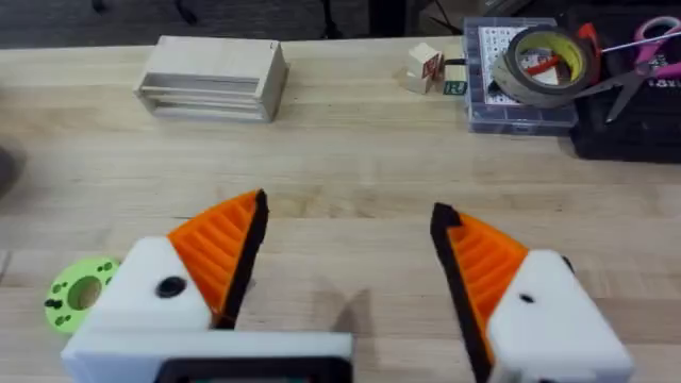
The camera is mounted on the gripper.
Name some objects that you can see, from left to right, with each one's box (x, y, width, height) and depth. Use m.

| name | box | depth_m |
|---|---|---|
| dark round object | [0, 147, 19, 49] | 0.547 |
| green round plastic part | [44, 257, 75, 77] | 0.431 |
| wooden box | [134, 36, 153, 85] | 0.530 |
| small wooden block | [396, 68, 36, 27] | 0.552 |
| small wooden block | [406, 43, 35, 35] | 0.515 |
| roll of tape | [493, 26, 102, 81] | 0.483 |
| black plastic case | [559, 5, 122, 158] | 0.442 |
| pink scissors | [577, 16, 104, 106] | 0.460 |

